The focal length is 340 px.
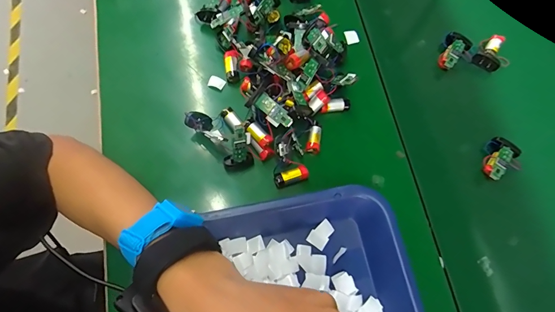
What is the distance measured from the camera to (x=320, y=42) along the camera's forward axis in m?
0.364

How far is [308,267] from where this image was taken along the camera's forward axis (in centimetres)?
34.9

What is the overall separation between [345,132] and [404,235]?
0.136 metres

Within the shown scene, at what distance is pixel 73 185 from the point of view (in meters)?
0.286

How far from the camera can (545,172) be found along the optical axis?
906 millimetres

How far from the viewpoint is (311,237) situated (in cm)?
35.8

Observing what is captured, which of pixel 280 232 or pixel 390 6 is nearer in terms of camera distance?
pixel 280 232

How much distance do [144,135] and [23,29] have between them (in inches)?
49.14

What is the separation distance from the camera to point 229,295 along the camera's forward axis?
215mm

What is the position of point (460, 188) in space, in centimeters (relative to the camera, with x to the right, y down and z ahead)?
(55.2, 9.8, 102.9)

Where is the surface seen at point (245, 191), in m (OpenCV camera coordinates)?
(-0.036, 0.040, 0.380)

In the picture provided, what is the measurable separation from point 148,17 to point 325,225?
13.40 inches

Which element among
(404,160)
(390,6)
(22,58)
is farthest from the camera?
(22,58)

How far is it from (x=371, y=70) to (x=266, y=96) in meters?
0.155

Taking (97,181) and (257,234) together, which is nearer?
(97,181)

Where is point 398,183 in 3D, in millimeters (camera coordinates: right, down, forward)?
(138, 32, 390)

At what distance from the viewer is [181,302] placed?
21.7cm

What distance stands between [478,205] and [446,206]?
0.086m

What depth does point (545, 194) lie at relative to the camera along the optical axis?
877 mm

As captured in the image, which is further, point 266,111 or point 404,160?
point 404,160

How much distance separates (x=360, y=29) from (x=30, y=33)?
134.5 cm

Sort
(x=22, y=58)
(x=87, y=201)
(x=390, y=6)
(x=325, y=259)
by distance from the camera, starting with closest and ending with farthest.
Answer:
(x=87, y=201) → (x=325, y=259) → (x=390, y=6) → (x=22, y=58)

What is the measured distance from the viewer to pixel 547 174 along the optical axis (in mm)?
899
